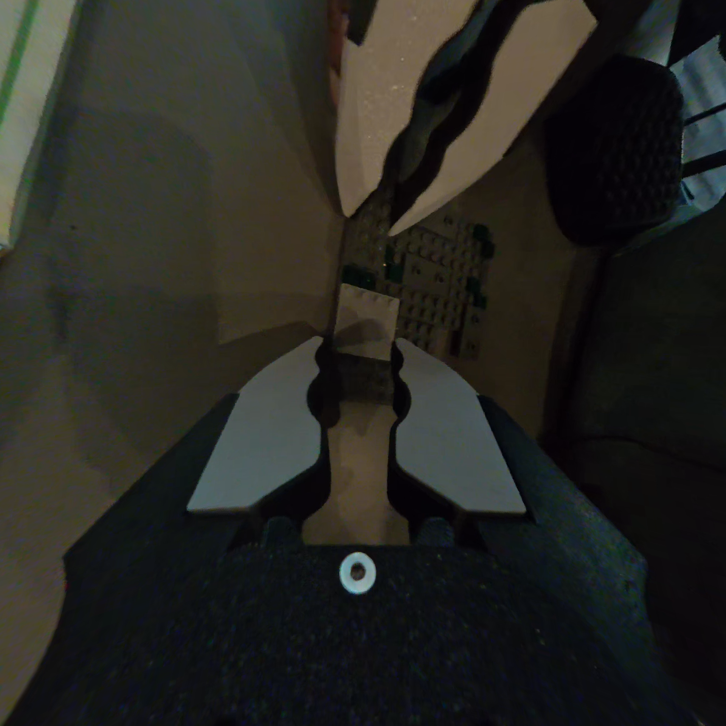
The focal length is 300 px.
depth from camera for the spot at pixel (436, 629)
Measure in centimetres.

4.3 cm

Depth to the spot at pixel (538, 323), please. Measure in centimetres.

22.7 cm

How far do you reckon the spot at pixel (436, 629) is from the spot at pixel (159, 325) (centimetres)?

12.5 cm

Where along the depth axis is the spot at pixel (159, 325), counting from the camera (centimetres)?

11.5 cm

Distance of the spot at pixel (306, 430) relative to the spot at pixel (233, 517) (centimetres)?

2.6 cm

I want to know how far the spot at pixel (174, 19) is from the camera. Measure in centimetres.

10.8 cm

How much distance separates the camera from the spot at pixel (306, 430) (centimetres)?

8.0 cm

